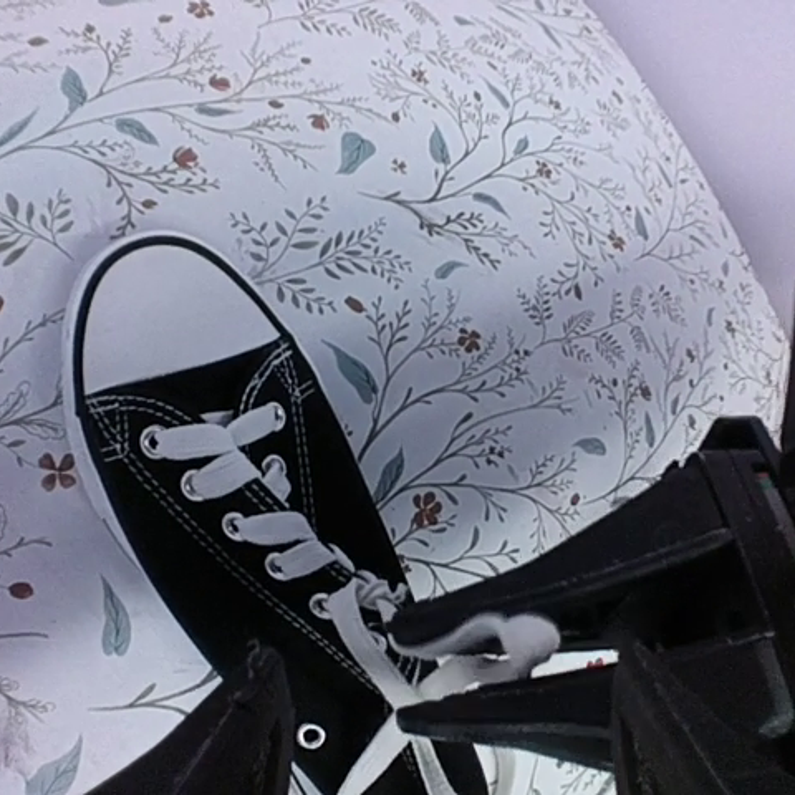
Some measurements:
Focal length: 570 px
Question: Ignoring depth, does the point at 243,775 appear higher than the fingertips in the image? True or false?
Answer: false

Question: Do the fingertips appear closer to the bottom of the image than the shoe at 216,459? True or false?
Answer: true

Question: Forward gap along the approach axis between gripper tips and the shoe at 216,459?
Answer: 6.5cm

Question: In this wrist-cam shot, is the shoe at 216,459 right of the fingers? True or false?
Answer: false

